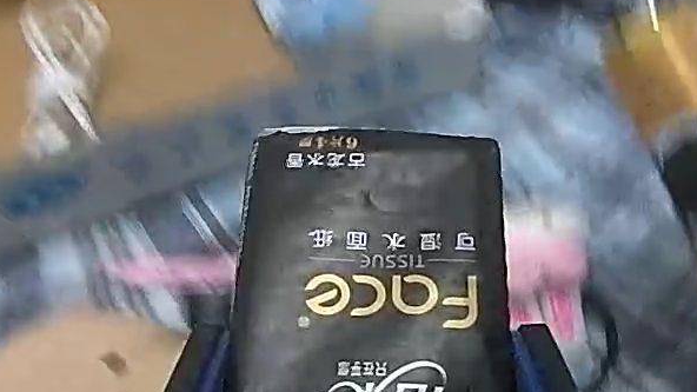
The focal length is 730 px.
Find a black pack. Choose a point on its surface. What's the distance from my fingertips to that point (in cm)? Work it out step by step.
Where the fingertips would meet: at (368, 343), depth ≈ 13.1 cm
Black pack: at (373, 261), depth ≈ 12.1 cm
Forward = object depth - fingertip depth = 12.1 - 13.1 = -1.0 cm
Right of the fingertips ≈ 0.1 cm
Down from the fingertips ≈ -1.7 cm
Total distance = √(forward² + right² + down²) = √((-1.0)² + 0.1² + (-1.7)²) = 2.0 cm
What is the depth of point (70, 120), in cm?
26.7
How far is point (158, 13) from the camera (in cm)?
35.9
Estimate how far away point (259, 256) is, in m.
0.12
